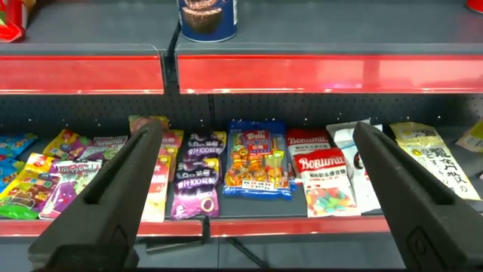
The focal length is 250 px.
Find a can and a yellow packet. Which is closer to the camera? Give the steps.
Can: pixel (207, 15), depth ≈ 24.8 cm
Yellow packet: pixel (426, 148), depth ≈ 67.0 cm
Comparison: 24.8 < 67.0
Answer: can
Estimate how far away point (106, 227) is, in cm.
7.2
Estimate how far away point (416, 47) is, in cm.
25.8
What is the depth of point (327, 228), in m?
0.580
